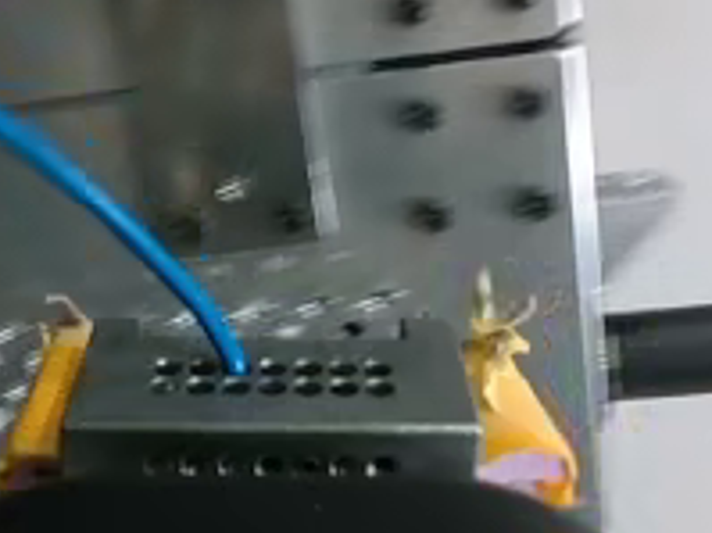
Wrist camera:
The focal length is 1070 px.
depth of the surface at (567, 380)
Report lengths in cm. Round it.

34

I need to know if the surface at (570, 402) is closer than 20 centimeters to the camera.

Nope.

Which has the lower depth value, the surface at (356, 359) or the surface at (635, 413)?

surface at (356, 359)

Which is nearer to us in this shot, the surface at (295, 255) or the surface at (66, 413)?

surface at (66, 413)

How much is the distance from the surface at (356, 359) to the surface at (567, 380) in cm? Round it.

23

